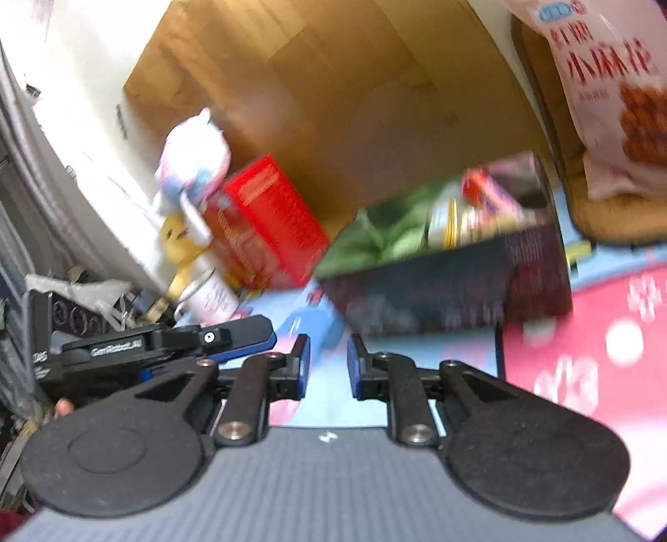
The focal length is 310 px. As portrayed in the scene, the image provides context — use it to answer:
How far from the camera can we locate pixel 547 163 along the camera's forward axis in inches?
11.55

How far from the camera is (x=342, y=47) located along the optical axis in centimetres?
30.6

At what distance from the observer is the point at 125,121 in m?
0.591

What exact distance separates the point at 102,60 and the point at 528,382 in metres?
0.932

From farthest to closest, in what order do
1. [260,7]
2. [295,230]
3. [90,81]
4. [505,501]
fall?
[90,81] → [295,230] → [260,7] → [505,501]

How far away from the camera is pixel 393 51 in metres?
0.284

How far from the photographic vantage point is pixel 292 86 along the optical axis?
378 millimetres

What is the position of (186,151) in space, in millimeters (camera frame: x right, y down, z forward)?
(-218, -184, 432)

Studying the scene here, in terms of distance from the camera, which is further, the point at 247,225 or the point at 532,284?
the point at 247,225

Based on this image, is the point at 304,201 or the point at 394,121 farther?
the point at 304,201

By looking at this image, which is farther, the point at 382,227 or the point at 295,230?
the point at 295,230

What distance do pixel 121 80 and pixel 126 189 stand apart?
334 mm

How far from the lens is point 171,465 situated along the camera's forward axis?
42 mm

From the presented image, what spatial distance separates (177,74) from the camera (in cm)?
44.0

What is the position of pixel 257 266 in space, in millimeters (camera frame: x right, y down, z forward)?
(-111, -3, 501)

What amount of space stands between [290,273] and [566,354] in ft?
1.242

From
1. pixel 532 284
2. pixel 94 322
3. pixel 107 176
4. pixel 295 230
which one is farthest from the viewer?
pixel 107 176

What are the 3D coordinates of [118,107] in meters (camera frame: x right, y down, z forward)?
(-0.509, -0.395, 0.568)

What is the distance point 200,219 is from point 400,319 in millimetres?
383

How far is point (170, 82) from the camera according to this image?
0.459 metres

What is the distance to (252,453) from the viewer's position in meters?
0.049

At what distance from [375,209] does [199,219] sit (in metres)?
0.280
